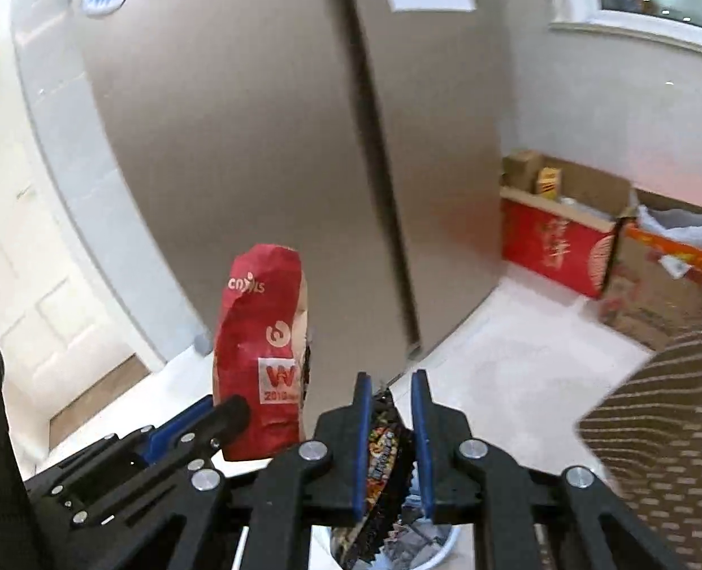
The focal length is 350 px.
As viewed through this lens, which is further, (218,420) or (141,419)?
(141,419)

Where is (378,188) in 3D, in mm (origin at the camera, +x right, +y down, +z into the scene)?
(53, -197, 691)

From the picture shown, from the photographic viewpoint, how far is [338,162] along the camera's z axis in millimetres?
602

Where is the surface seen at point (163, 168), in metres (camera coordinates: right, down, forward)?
(-0.273, -0.168, 0.430)

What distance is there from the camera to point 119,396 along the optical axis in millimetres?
1201

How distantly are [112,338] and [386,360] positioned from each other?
1.223 meters

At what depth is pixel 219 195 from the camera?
1.641 ft

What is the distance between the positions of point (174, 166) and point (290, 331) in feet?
1.259

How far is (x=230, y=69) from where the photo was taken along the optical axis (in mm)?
419

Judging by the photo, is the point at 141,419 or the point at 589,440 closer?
the point at 589,440

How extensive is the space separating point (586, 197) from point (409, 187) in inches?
30.99

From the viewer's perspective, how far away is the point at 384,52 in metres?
0.545

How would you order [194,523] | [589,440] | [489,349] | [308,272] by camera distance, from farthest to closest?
[489,349] > [308,272] > [589,440] > [194,523]

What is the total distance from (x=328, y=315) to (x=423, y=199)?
0.336 metres

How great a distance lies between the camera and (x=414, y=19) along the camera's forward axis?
0.544 m

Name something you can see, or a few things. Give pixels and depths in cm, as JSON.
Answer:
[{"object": "white bin", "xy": [430, 561], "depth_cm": 39.6}, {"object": "black snack wrapper", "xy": [382, 460], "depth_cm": 8.9}]

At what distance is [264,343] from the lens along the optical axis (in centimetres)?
18.7

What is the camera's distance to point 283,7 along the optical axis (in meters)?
0.409
